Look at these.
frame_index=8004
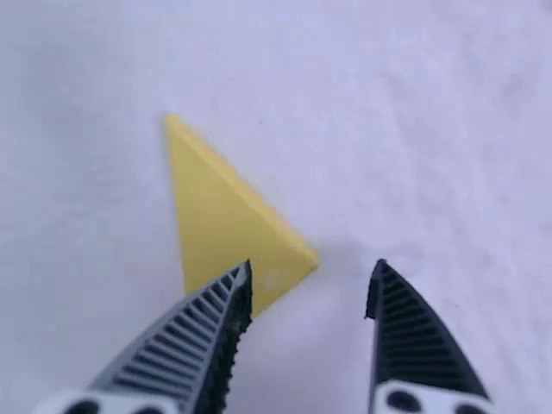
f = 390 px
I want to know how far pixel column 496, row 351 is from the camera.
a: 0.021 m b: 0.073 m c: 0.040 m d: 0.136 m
d
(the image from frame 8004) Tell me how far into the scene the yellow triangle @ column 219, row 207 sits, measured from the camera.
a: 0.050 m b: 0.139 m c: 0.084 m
b
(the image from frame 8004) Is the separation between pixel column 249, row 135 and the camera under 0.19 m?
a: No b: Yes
b
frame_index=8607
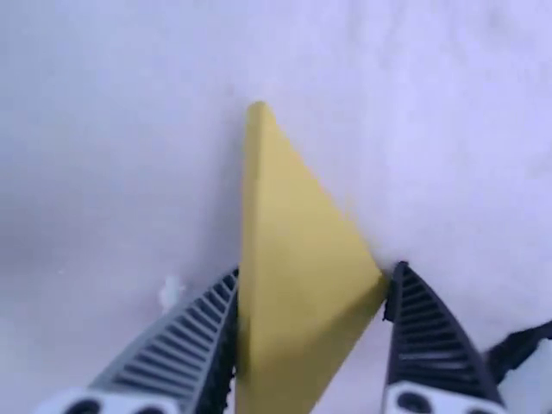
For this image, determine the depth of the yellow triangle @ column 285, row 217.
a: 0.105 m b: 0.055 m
a
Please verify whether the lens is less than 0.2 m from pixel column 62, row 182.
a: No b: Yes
b
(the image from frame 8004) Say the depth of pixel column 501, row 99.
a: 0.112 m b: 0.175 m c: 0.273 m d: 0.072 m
a
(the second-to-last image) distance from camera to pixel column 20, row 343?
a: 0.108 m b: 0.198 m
b
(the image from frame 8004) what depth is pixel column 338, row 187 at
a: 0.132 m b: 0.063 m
a
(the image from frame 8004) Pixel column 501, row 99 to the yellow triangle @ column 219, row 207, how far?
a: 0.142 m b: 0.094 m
b
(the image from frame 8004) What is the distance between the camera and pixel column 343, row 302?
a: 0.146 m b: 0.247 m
a
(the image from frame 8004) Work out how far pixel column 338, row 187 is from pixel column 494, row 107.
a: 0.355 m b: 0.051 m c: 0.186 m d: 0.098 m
b
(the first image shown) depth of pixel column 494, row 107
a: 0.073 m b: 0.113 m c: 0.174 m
b
